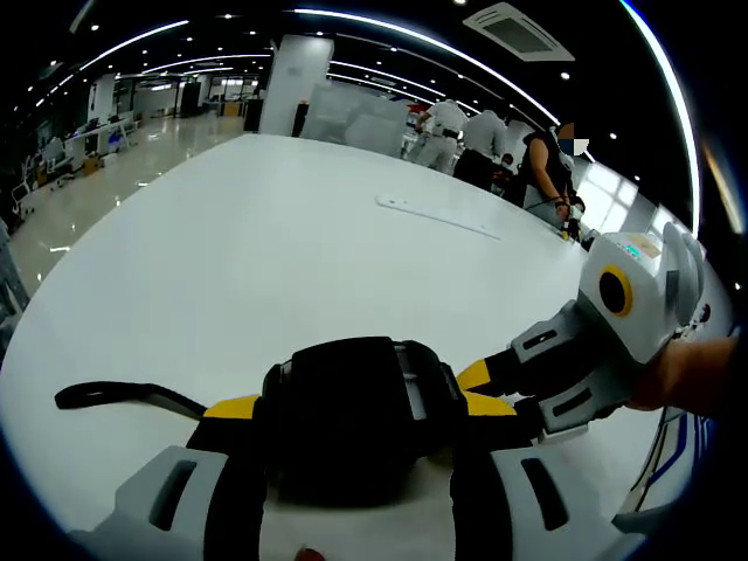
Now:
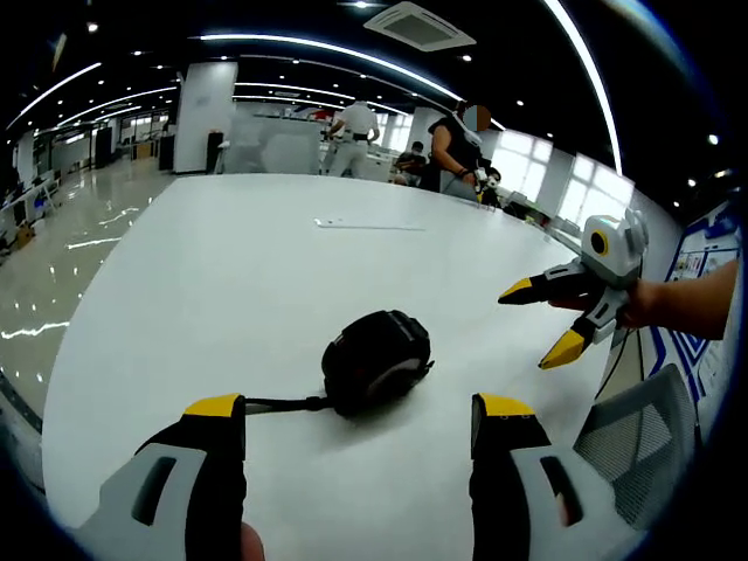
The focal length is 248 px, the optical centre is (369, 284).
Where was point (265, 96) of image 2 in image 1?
[361, 79]
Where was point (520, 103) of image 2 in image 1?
[613, 136]
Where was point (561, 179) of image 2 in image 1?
[640, 227]
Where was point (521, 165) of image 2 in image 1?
[605, 203]
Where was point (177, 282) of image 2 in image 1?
[185, 227]
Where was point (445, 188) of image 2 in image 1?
[530, 207]
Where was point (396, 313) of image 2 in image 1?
[410, 350]
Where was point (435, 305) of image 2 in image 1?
[490, 335]
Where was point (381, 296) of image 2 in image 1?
[423, 304]
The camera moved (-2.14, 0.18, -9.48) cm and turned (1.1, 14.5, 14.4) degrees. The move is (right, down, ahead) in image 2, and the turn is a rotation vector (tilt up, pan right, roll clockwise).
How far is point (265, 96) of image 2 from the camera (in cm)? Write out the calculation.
In image 1: (361, 79)
Lens distortion: too large to triangulate
Depth by eye ≈ 451.4 cm
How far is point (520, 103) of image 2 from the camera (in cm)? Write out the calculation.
In image 1: (613, 136)
Lens distortion: too large to triangulate
Depth by eye ≈ 318.8 cm
